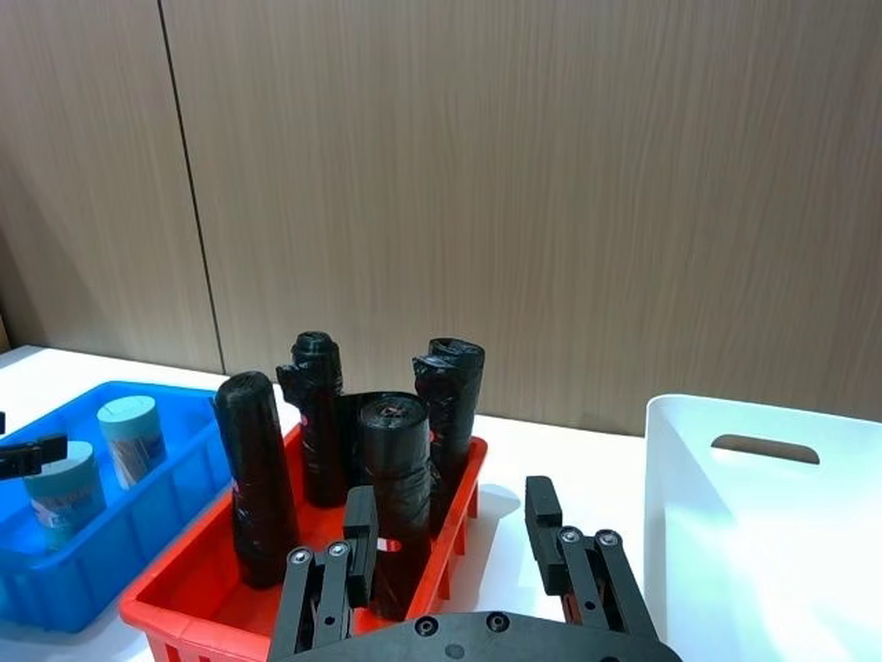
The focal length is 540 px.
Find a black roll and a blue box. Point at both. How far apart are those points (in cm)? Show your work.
Black roll: pixel (265, 520), depth ≈ 38.8 cm
Blue box: pixel (59, 589), depth ≈ 35.5 cm
Difference across the image ≈ 13.0 cm
Depth difference = 38.8 - 35.5 = 3.3 cm
Total distance = sqrt(difference across the image^2 + depth difference^2) = sqrt(13.0^2 + 3.3^2) = 13.4 cm
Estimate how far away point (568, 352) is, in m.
0.60
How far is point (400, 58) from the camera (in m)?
0.54
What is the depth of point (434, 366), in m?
0.42
